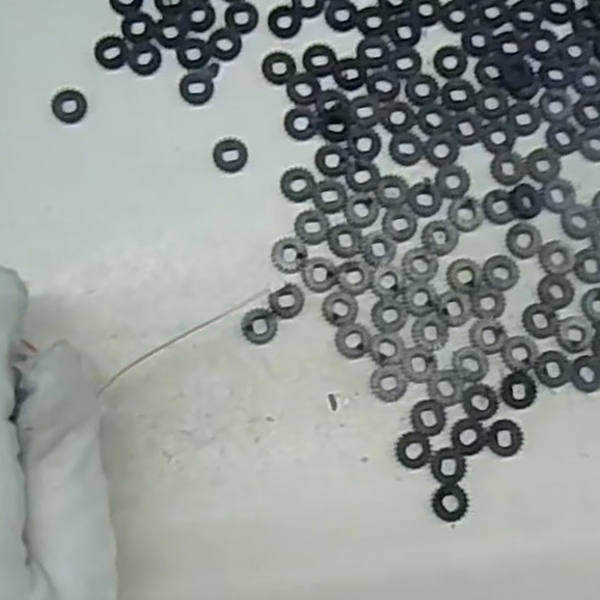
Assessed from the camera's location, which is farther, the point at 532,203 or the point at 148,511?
the point at 532,203

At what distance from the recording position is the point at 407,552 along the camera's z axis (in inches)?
8.79

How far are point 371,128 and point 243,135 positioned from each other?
3.9 centimetres

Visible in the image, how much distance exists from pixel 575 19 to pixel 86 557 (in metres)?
0.214

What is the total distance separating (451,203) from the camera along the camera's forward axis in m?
0.241

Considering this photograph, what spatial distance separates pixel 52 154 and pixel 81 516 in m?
0.111

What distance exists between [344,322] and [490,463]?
0.058 metres

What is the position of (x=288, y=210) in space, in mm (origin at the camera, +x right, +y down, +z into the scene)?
(-4, -27, 238)

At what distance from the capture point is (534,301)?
23.7cm

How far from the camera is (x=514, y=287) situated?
238 millimetres

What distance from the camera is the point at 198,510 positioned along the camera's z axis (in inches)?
8.67

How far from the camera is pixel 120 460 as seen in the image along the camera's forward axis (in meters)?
0.222

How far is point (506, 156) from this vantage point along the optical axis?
0.245 m

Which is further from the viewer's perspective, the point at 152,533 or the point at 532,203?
the point at 532,203

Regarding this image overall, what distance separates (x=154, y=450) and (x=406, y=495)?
0.074 meters

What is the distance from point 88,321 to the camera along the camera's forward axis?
22.8 cm

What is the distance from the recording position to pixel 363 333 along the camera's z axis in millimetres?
233

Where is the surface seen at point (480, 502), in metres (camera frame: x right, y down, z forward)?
(0.051, 0.058, 0.226)

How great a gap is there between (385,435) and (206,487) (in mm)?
54

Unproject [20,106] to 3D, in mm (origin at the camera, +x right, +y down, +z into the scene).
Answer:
(-86, -60, 240)
